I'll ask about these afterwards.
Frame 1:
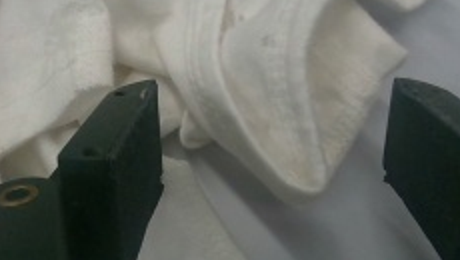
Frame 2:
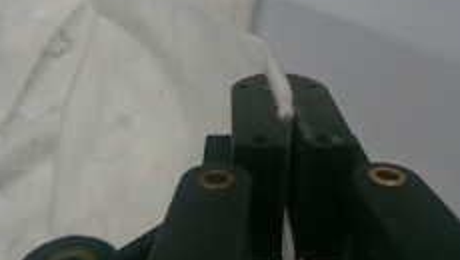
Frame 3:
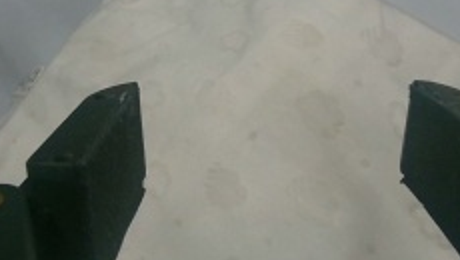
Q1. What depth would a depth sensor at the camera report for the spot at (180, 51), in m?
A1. 0.221 metres.

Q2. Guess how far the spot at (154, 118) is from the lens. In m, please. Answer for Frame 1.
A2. 0.093 metres.

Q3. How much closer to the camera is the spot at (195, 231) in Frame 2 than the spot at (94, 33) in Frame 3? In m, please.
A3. 0.179 metres.

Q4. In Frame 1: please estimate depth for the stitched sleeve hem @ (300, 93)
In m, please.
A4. 0.088 metres.

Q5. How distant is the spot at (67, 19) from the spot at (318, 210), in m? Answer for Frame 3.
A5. 0.201 metres.

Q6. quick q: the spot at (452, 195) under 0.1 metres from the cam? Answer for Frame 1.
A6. Yep.

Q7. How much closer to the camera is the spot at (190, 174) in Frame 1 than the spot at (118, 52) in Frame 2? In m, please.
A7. 0.078 metres.

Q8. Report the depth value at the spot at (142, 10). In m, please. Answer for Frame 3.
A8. 0.249 metres.

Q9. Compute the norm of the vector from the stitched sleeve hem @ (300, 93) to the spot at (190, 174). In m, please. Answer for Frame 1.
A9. 0.036 metres.

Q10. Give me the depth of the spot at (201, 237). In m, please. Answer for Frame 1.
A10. 0.105 metres.

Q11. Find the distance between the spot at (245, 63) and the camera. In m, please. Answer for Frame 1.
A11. 0.101 metres.

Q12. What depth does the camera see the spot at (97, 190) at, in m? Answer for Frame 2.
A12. 0.169 metres.

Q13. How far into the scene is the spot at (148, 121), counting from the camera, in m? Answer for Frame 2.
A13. 0.173 metres.

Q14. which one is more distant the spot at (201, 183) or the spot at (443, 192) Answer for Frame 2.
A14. The spot at (443, 192).

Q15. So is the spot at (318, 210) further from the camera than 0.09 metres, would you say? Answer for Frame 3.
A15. Yep.

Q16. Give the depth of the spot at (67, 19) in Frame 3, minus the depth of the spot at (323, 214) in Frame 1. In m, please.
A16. 0.159 metres.

